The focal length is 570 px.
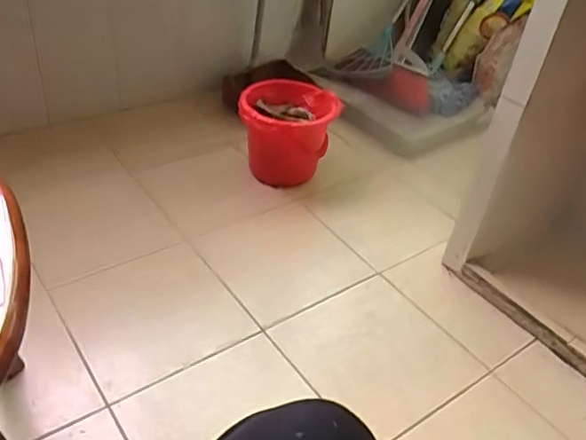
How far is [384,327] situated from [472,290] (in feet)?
0.738

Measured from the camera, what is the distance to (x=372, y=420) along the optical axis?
0.933m

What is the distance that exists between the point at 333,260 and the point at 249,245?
0.602ft

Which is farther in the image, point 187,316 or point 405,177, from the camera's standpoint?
point 405,177

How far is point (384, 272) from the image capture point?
1211 millimetres

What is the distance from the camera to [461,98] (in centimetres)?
178.6

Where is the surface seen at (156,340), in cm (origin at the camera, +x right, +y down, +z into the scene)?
(-27.7, 24.4, 116.1)

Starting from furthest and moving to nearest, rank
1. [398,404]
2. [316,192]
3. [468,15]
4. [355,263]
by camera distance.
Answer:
[468,15], [316,192], [355,263], [398,404]

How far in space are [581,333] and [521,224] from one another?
246 mm

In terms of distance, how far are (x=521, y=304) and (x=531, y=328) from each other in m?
0.078

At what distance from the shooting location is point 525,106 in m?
1.001

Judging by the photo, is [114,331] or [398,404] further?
[114,331]

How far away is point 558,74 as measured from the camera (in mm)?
1005

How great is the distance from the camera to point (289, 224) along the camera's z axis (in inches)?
50.27

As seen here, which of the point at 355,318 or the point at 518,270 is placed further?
the point at 518,270

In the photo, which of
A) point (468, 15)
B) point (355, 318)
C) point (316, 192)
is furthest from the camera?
point (468, 15)

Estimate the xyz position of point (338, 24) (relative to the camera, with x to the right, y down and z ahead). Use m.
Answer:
(0.150, -0.641, 1.872)

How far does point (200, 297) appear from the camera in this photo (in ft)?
4.013

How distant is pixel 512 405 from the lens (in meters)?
0.995

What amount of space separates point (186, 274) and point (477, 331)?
603 mm

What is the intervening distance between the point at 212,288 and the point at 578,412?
2.385 ft

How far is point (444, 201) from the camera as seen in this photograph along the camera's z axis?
1.450 m

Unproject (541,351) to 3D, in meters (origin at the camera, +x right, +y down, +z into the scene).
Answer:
(0.470, 0.250, 1.083)
